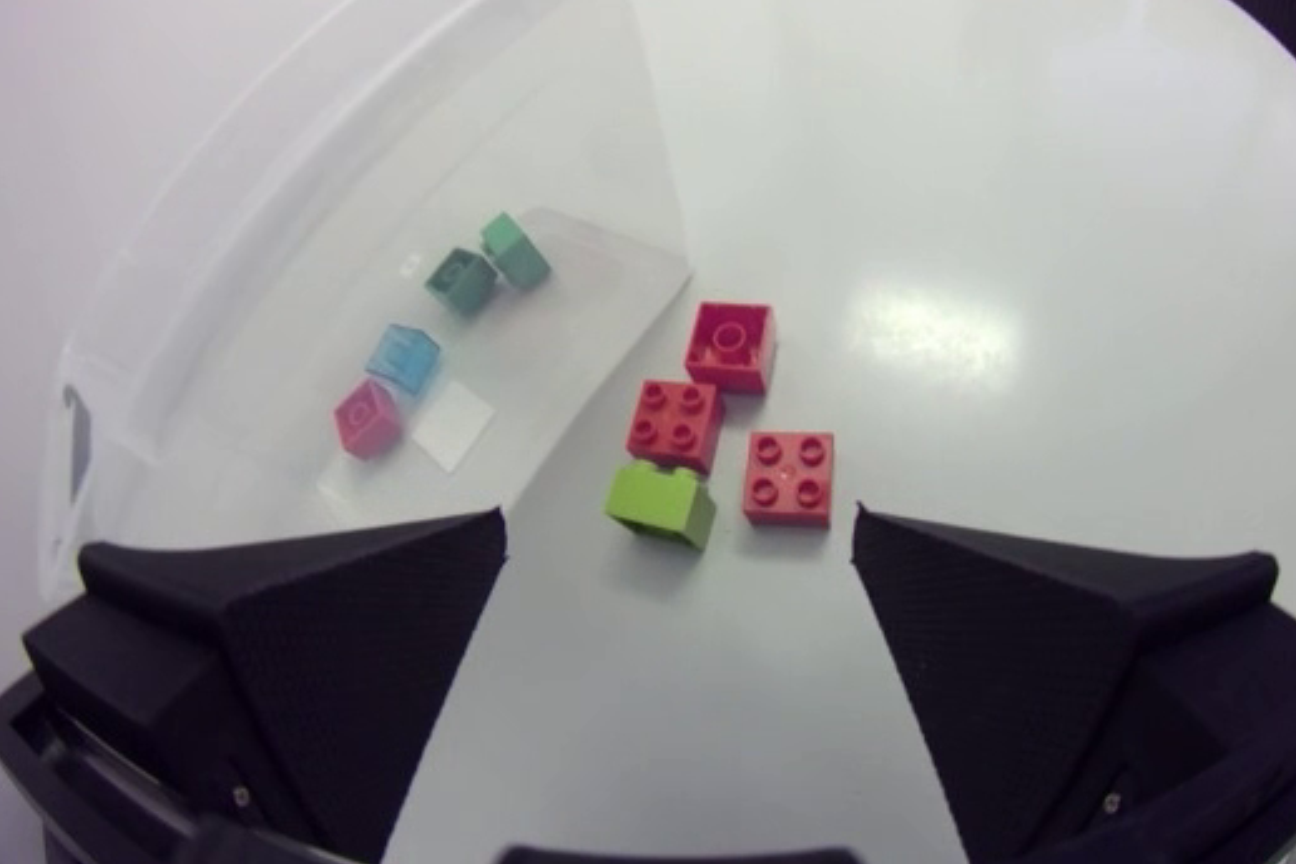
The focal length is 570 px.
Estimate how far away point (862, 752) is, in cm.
16.1
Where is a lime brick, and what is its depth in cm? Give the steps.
Pixel: (659, 498)
Endpoints: (652, 534), (672, 469)
Apparent size = sqrt((672 - 652)^2 + (534 - 469)^2) = 68 px
True size ≈ 2.4 cm
Depth = focal length * true size / apparent size = 570 * 2.4 / 68 = 20.1 cm
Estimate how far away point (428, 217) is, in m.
0.145
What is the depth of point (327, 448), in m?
0.151
